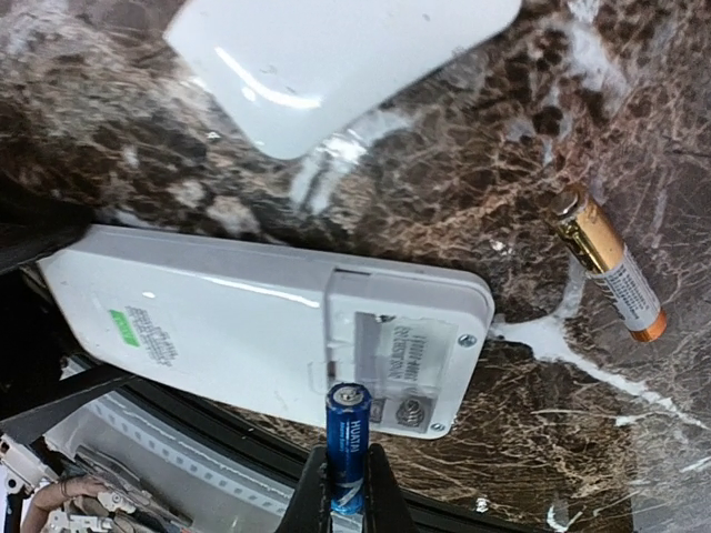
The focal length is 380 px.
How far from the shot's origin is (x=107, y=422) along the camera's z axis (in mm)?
221

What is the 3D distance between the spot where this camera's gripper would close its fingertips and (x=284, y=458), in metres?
0.090

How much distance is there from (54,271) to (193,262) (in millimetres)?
59

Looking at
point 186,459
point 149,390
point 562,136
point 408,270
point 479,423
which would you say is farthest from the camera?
point 186,459

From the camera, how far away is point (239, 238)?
93 mm

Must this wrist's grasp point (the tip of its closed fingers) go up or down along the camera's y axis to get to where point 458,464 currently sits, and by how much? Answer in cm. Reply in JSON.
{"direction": "down", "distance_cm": 2.8}

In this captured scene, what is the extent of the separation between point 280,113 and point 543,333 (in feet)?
0.261

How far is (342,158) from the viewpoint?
0.074m

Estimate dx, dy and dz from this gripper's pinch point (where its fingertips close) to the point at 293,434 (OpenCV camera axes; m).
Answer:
(-0.022, 0.019, 0.056)

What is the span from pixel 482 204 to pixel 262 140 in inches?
1.75

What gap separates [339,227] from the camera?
84mm

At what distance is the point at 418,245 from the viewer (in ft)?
0.269

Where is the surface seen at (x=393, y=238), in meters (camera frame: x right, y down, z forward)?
(0.011, -0.006, 0.082)

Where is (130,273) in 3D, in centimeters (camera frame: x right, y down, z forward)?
(-5.5, 0.2, 8.7)

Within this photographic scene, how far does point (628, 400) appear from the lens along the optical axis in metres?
0.093

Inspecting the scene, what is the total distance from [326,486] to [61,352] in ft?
0.481

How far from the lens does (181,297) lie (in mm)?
86

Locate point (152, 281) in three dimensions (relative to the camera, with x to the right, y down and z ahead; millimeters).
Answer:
(-48, 3, 86)

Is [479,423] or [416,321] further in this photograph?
[479,423]

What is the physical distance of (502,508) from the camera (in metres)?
0.155

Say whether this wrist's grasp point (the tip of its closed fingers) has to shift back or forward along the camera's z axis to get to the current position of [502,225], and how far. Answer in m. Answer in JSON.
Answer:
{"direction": "back", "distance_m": 0.020}

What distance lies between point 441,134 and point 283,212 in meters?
0.039

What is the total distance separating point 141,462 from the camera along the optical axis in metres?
0.262

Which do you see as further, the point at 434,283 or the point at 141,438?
the point at 141,438

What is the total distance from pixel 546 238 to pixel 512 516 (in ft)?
0.569

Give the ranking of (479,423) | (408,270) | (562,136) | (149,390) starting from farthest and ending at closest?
(149,390) → (479,423) → (408,270) → (562,136)

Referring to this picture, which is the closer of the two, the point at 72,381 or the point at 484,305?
the point at 484,305
